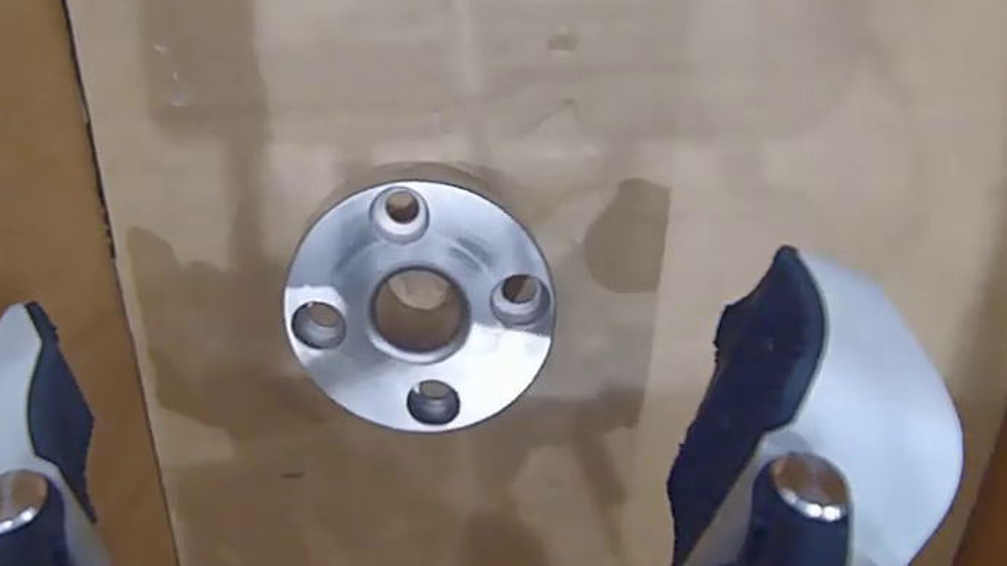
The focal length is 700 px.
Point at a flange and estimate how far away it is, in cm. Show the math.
Pixel: (356, 275)
Edge pixels: (283, 306), (555, 306)
Size in pixels = 555 - 283 = 272 px
Real size ≈ 5.7 cm
Depth = focal length · real size / size in pixels = 700 · 5.7 / 272 = 14.7 cm
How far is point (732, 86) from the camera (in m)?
0.14
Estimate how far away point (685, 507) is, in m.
0.09
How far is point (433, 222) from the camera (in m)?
0.14
